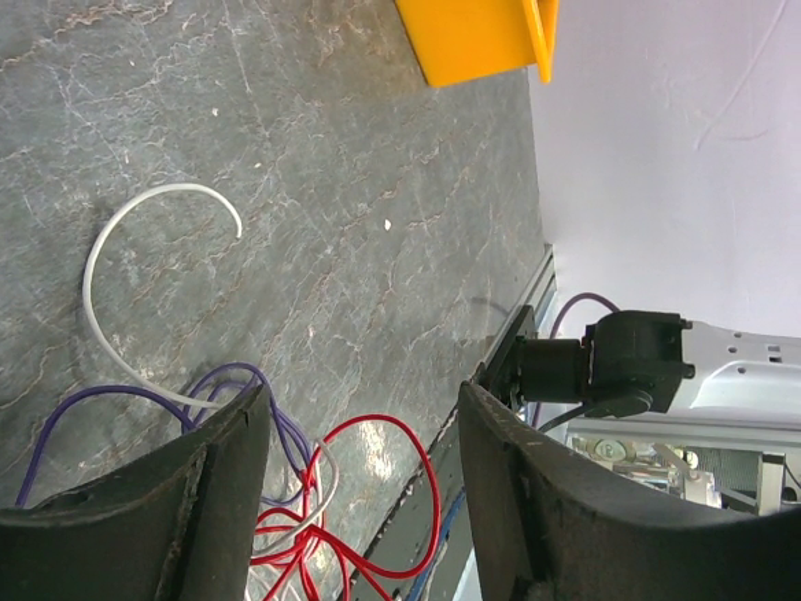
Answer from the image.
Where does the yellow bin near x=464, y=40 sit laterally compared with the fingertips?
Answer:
Right by 60mm.
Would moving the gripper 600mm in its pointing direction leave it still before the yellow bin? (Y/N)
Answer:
N.
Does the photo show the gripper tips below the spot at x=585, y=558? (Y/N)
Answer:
N.
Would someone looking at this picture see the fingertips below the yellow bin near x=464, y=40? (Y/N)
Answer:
Y.
